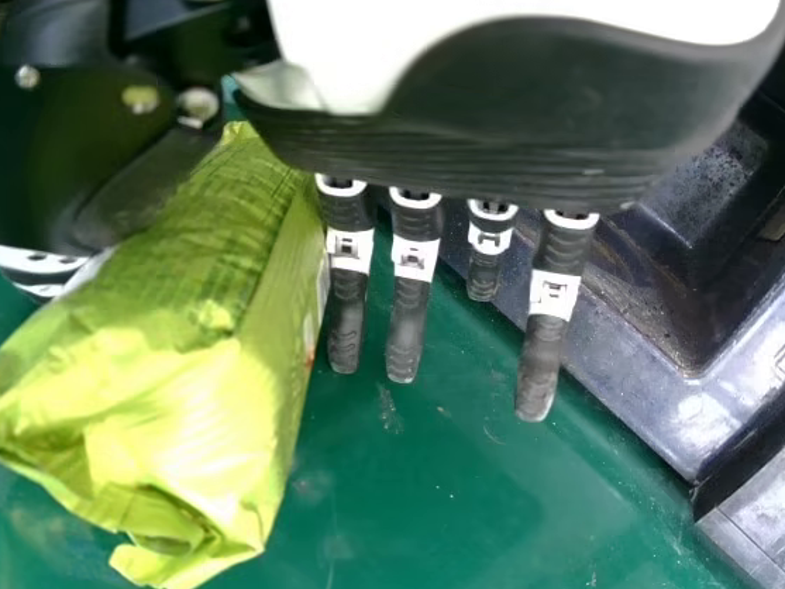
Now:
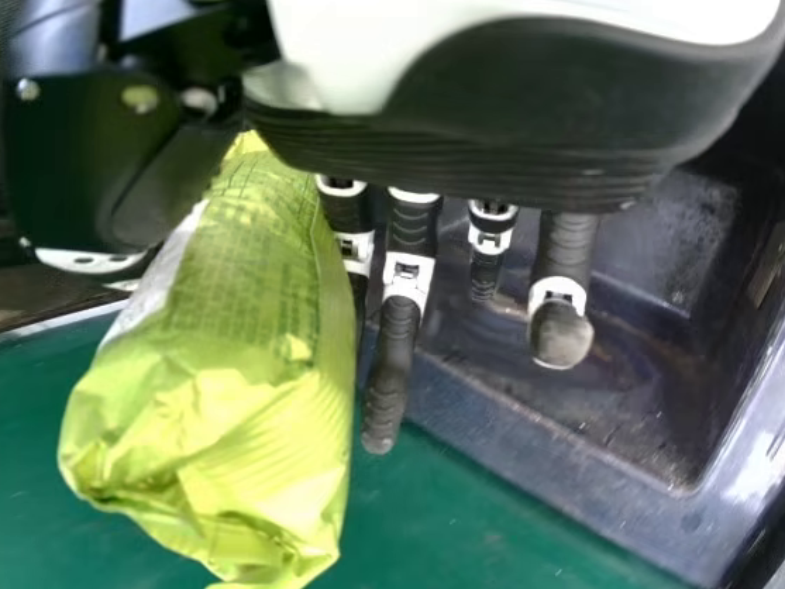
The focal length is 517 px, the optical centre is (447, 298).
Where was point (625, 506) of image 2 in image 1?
[628, 376]
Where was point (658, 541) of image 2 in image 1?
[651, 419]
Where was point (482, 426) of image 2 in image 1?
[508, 268]
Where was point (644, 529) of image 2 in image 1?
[641, 403]
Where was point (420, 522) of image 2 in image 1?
[436, 342]
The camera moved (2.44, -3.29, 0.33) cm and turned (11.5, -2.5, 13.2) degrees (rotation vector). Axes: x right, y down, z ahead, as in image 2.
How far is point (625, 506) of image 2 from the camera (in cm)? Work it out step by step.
In image 1: (628, 376)
Lens distortion: too large to triangulate
Depth ≈ 20.6 cm
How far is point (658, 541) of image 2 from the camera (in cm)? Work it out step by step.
In image 1: (651, 419)
Lens distortion: too large to triangulate
Depth ≈ 19.8 cm
